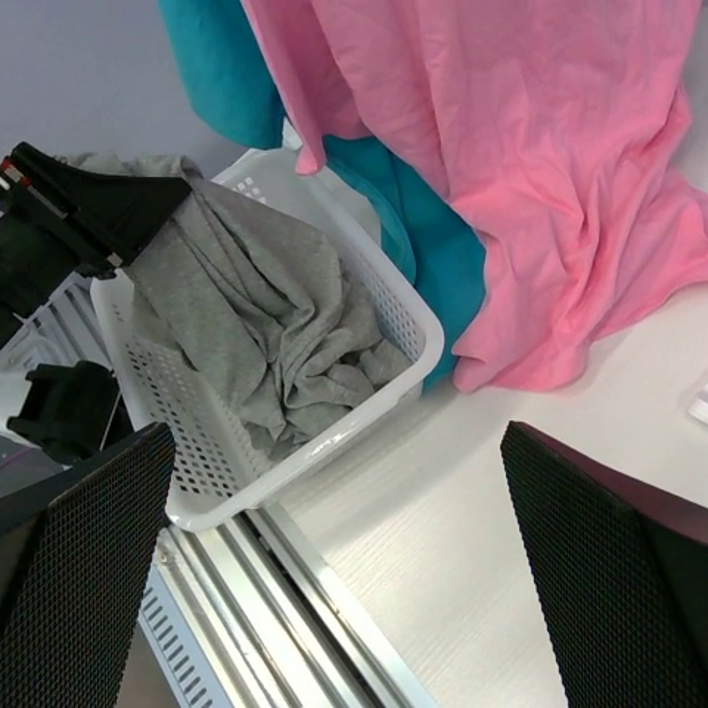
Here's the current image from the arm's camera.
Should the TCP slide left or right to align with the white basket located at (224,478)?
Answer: Pretty sure it's left.
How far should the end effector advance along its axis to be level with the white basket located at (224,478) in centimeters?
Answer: About 18 cm along the axis.
